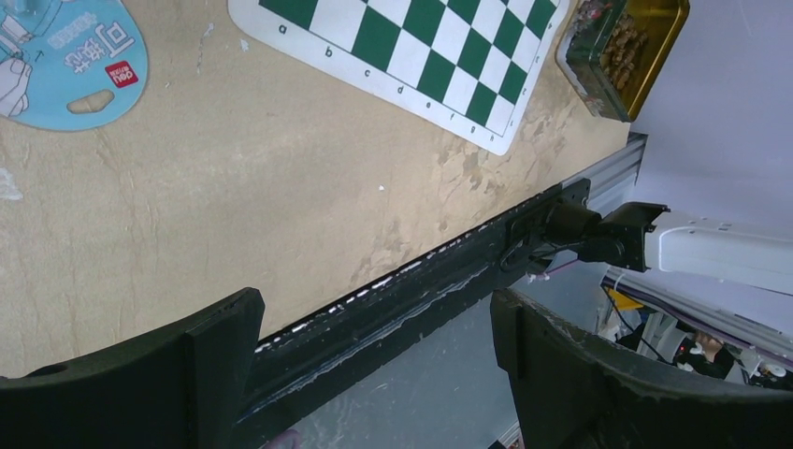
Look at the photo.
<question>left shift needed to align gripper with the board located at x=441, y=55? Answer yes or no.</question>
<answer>no</answer>
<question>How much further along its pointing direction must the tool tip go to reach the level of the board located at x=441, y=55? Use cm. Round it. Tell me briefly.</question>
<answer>Still 28 cm.</answer>
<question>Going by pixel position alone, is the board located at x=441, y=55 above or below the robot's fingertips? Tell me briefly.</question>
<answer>The board located at x=441, y=55 appears above the robot's fingertips in the picture.</answer>
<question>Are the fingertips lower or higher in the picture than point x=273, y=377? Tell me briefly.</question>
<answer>The fingertips are higher in the picture.</answer>
